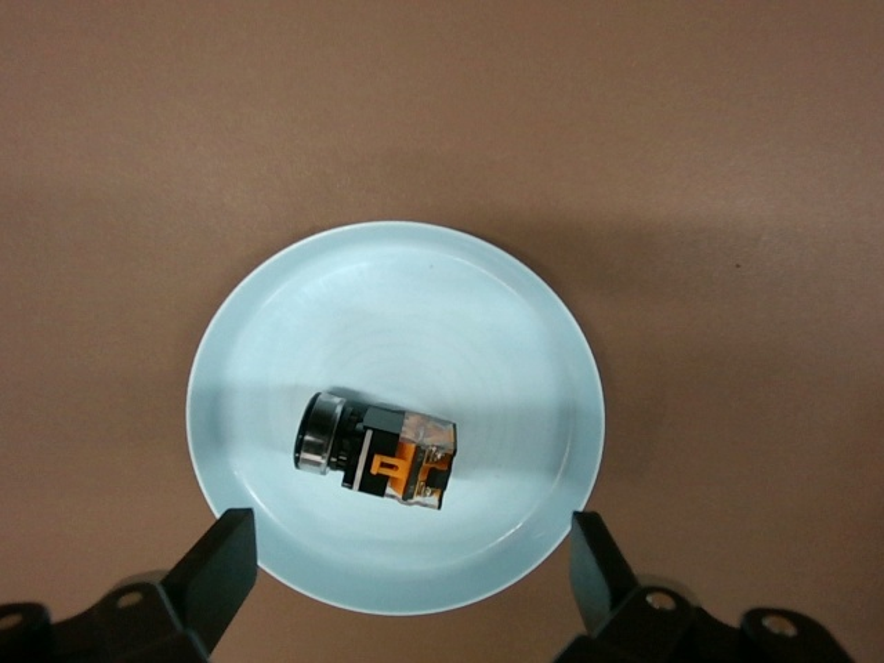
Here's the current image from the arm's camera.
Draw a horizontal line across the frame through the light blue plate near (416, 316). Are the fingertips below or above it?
below

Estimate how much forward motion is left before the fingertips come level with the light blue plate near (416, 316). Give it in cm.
8.3 cm

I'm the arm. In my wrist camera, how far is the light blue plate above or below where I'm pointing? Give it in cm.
up 6.4 cm

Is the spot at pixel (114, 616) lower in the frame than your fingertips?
yes

